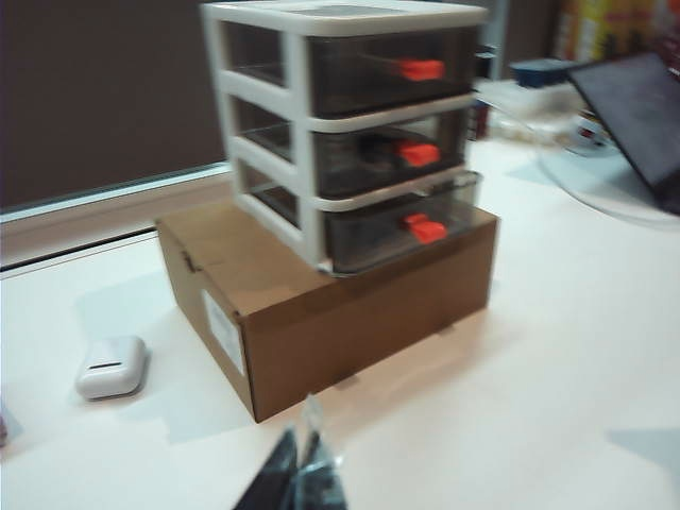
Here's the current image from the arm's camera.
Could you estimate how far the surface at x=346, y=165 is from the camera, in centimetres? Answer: 29.4 centimetres
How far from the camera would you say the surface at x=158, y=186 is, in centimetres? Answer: 67.3 centimetres
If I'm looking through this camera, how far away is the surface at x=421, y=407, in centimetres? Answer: 33.7 centimetres
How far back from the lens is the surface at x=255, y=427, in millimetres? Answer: 326 millimetres
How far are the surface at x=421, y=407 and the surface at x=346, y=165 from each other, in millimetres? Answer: 175 millimetres
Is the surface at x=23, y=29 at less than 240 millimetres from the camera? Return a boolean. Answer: False
